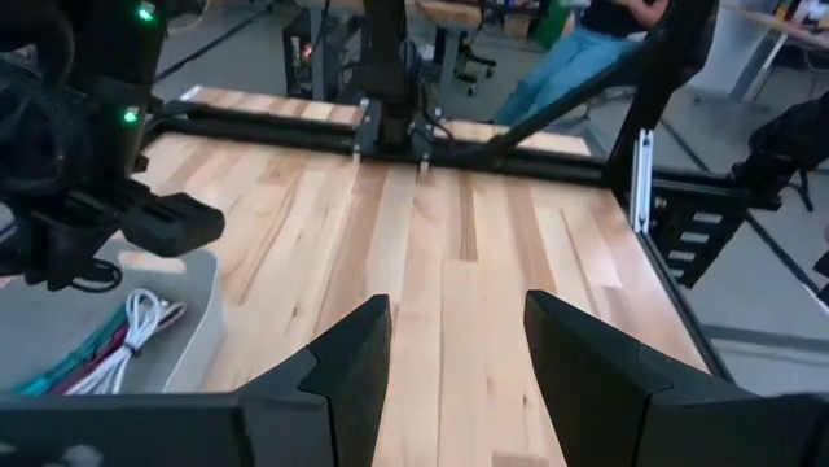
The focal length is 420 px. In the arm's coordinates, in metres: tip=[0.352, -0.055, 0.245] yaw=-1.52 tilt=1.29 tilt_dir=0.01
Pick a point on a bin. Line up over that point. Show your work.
Bin: at (181, 323)
Where the gripper would land: below the image
Error right in the image ≈ -0.193 m
Error up in the image ≈ 0.177 m
Image right, in the arm's axes = (cos(yaw), sin(yaw)) = (cos(-1.52), sin(-1.52)) = (0.051, -0.999)
Image up, in the arm's axes = (-sin(yaw), cos(yaw)) = (0.999, 0.051)
Move = error right * image right + error up * image up = -0.193 * (0.051, -0.999) + 0.177 * (0.999, 0.051) = (0.167, 0.202) m
New position = tip + move = (0.352, -0.055) + (0.167, 0.202) = (0.519, 0.147) m
Length of the move = sqrt(0.167^2 + 0.202^2) = 0.262 m
Lined up before the move (within 0.02 m)? 0.262 >= 0.02, so no
